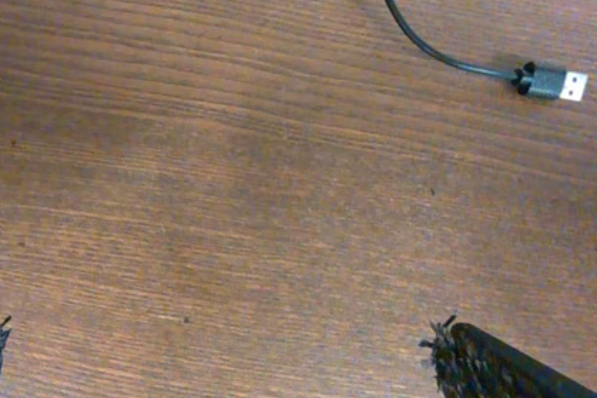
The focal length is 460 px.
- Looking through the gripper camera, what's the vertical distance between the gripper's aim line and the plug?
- Up: 21 millimeters.
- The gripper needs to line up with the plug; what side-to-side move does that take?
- Right: 142 millimeters.
